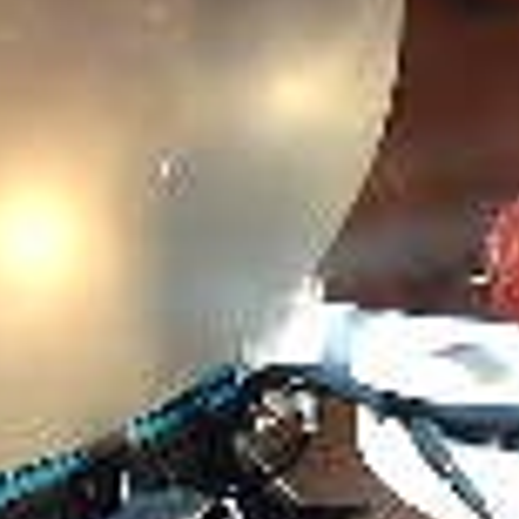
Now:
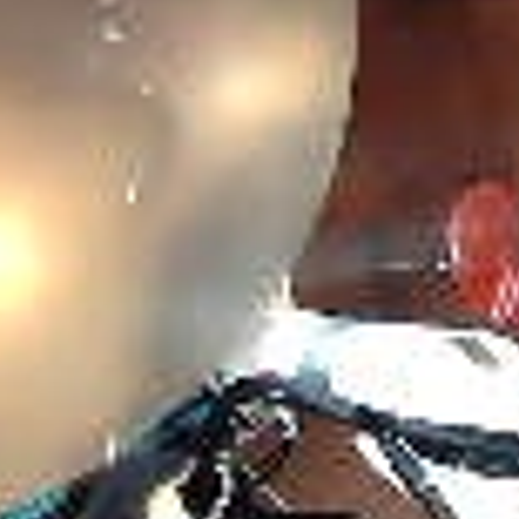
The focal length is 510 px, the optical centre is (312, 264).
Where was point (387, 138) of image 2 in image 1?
[432, 147]
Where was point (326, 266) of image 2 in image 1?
[363, 269]
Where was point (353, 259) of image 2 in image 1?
[390, 265]
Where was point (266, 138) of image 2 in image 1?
[306, 125]
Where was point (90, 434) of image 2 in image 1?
[109, 403]
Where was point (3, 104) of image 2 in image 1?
[49, 73]
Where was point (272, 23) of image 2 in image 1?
[319, 14]
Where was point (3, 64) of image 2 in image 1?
[52, 34]
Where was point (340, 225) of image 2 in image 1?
[379, 229]
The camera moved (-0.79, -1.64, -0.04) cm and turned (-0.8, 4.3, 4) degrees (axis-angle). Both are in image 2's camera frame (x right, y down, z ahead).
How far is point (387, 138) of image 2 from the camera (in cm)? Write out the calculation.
Same point in image 1: (432, 147)
Lens distortion: small
With the camera's turn undone = (432, 147) rotated by (0.8, -4.3, -4) degrees = (384, 134)
Parallax in y = 134 − 138 = -4 px, too small to triangulate
Depth ≈ 184.1 cm
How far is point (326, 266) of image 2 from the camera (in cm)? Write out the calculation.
Same point in image 1: (363, 269)
Lens distortion: small
With the camera's turn undone = (363, 269) rotated by (0.8, -4.3, -4) degrees = (325, 260)
Parallax in y = 260 − 266 = -6 px, too small to triangulate
Depth ≈ 163.6 cm
